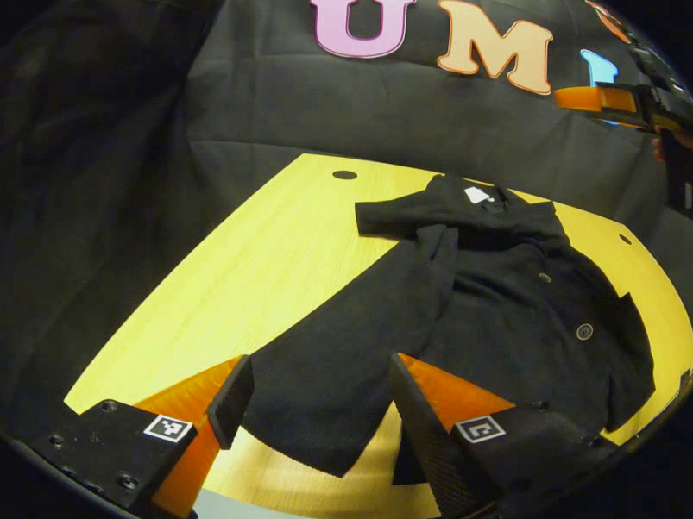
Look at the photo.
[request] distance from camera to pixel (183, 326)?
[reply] Roughly 197 mm
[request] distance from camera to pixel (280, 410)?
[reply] Roughly 151 mm
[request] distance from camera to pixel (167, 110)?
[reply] Roughly 522 mm
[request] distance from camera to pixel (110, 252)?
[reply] Roughly 449 mm
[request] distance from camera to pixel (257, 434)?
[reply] Roughly 137 mm
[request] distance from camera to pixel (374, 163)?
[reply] Roughly 582 mm
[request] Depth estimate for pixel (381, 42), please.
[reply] Roughly 484 mm
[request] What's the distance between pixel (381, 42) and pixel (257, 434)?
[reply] Roughly 848 mm
